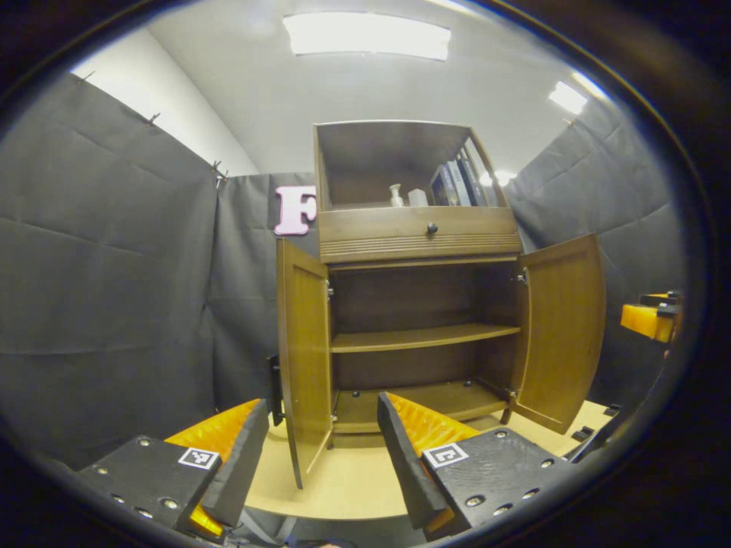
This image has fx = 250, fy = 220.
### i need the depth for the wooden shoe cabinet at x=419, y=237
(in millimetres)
Estimated at 661 millimetres.

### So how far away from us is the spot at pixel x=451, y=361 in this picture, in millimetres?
978 millimetres.

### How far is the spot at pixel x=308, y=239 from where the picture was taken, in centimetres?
Roughly 133.3 centimetres from the viewpoint.

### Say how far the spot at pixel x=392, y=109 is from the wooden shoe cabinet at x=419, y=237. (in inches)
About 100.4 inches, straight-line.

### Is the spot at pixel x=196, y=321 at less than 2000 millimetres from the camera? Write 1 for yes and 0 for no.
1

